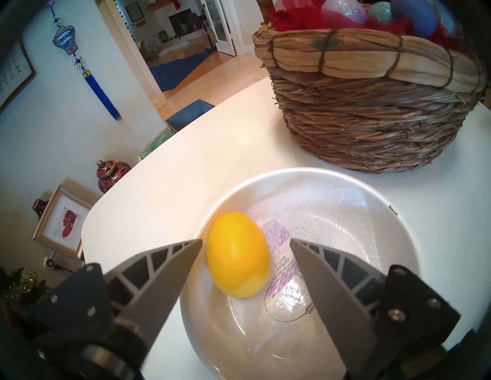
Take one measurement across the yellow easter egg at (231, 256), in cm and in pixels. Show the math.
Real size ≈ 4.0 cm
Edge pixels: (207, 263), (268, 246)
Apparent size = √((268 − 207)² + (263 − 246)²) = 63 px
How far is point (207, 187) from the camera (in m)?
0.222
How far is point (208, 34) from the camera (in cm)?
329.0
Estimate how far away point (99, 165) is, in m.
0.909
